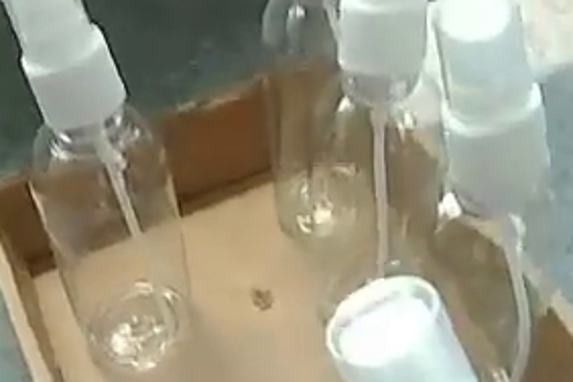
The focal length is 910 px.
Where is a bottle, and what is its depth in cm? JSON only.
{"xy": [102, 179], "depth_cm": 25.4}
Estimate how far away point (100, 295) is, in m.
0.290
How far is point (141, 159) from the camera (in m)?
0.257
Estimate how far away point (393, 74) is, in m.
0.233
